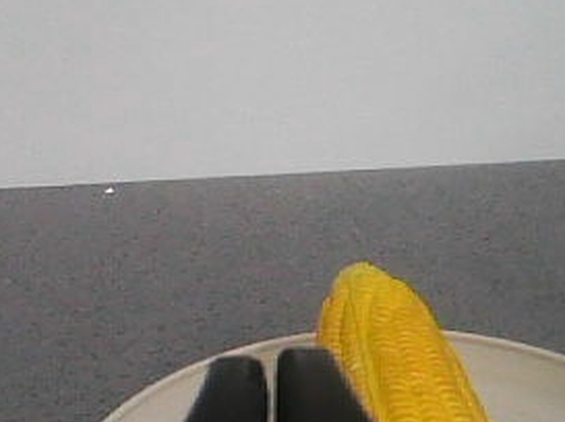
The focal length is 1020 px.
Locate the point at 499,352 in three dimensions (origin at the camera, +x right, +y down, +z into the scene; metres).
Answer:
(0.079, 0.051, 0.374)

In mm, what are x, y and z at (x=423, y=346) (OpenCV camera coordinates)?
(43, 42, 318)

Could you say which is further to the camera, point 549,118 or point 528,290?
point 549,118

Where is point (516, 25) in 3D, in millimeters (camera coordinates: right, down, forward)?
(149, -118, 645)

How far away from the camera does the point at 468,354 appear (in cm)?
37.7

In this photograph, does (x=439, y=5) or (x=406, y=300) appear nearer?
(x=406, y=300)

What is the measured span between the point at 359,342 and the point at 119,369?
139mm

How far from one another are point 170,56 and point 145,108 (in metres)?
0.04

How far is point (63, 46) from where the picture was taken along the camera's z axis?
642 mm

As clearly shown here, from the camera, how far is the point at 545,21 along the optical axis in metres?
0.65

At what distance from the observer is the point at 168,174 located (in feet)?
2.20

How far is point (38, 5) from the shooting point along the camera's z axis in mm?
631

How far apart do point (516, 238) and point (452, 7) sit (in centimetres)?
17.7

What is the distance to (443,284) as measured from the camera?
49.3 cm

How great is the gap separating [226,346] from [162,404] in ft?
0.30

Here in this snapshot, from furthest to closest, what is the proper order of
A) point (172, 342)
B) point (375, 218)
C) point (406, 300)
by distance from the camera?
point (375, 218), point (172, 342), point (406, 300)

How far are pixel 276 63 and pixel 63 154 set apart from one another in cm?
15.3

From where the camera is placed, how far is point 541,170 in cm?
63.7

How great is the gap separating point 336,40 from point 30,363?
30.8 centimetres

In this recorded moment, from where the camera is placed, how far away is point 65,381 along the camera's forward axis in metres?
0.42

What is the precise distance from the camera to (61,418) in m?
0.39

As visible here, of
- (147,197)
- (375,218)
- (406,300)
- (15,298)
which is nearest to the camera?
(406,300)

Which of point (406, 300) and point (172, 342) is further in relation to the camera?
point (172, 342)
